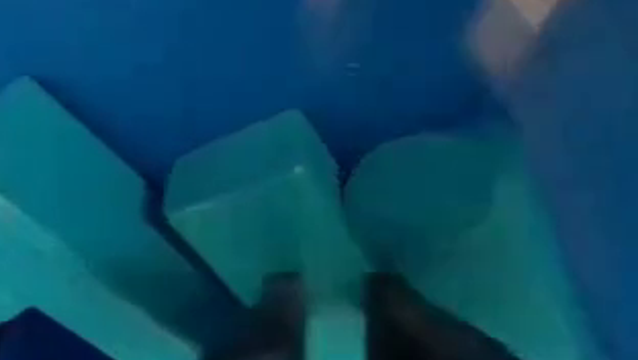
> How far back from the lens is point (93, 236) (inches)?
Somewhere near 4.0 inches.
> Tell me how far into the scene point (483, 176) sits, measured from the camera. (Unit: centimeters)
Its depth is about 9.7 centimeters.
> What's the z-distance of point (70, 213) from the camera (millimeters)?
98 millimeters.
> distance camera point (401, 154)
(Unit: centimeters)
Approximately 10.5 centimeters.
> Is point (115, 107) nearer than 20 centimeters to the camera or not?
Yes
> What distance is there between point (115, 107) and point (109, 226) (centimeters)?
About 1.9 centimeters.
